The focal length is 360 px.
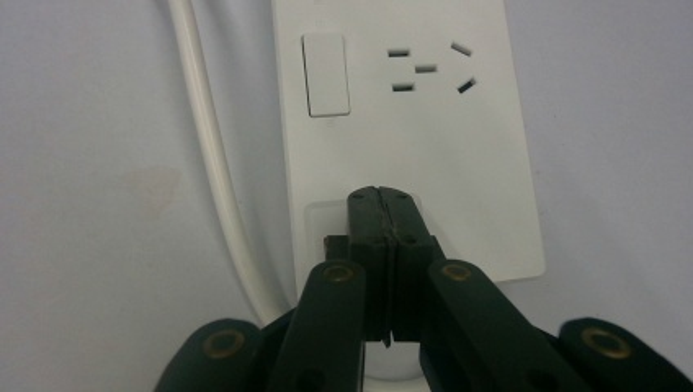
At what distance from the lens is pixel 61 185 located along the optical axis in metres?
0.132

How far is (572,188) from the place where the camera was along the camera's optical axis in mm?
150

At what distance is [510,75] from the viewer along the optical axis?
12.6 centimetres

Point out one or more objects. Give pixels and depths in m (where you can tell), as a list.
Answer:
- white cable (208, 155)
- socket (429, 69): 0.123 m
- strip (407, 131): 0.120 m
- rocker switch (326, 74): 0.120 m

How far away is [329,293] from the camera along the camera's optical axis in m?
0.066

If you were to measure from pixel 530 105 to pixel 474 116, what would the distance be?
0.047 metres

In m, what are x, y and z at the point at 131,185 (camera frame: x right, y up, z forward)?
(-0.081, 0.004, 0.134)

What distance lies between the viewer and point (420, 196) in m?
0.118

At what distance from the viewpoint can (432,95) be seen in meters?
0.123

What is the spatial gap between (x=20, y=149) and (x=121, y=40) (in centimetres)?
5.6

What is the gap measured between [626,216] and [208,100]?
0.569 feet

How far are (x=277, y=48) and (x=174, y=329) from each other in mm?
108

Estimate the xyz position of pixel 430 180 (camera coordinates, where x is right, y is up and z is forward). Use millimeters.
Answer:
(28, 5, 119)

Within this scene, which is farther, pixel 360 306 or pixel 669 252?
pixel 669 252

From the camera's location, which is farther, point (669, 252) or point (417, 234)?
point (669, 252)

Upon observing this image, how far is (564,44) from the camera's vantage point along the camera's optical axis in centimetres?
15.7

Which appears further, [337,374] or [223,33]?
[223,33]

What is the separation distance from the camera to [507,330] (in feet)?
0.184
